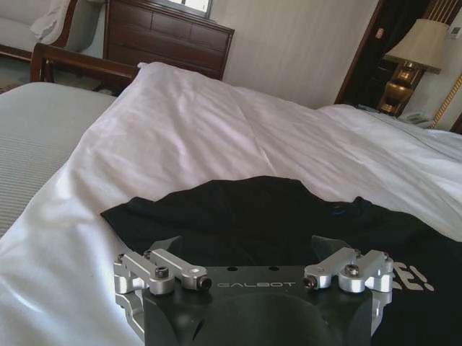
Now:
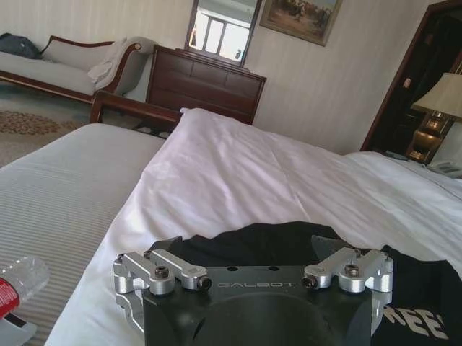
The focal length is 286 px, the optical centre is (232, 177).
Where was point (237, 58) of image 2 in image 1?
[203, 9]
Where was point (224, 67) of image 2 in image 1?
[187, 18]
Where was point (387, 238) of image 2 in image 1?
[359, 190]
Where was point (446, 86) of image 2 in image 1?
[418, 33]
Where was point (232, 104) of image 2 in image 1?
[198, 61]
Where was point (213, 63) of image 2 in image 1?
[174, 13]
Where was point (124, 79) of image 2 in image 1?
[75, 34]
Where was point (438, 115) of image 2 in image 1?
[410, 65]
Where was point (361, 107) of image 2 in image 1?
[333, 61]
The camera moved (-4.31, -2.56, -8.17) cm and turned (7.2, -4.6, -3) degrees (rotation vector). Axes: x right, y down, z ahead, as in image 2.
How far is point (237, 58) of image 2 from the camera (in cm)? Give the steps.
Same point in image 1: (203, 9)
Lens distortion: small
Corrected for the turn = (203, 9) rotated by (-7.2, 4.6, 3) degrees = (234, 54)
Parallax in y = 54 - 58 = -4 px, too small to triangulate
Depth by eye ≈ 325.6 cm
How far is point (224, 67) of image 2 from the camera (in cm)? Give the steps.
Same point in image 1: (187, 18)
Lens distortion: small
Corrected for the turn = (187, 18) rotated by (-7.2, 4.6, 3) degrees = (219, 62)
Parallax in x = 219 - 224 = -5 px, too small to triangulate
Depth by eye ≈ 287.9 cm
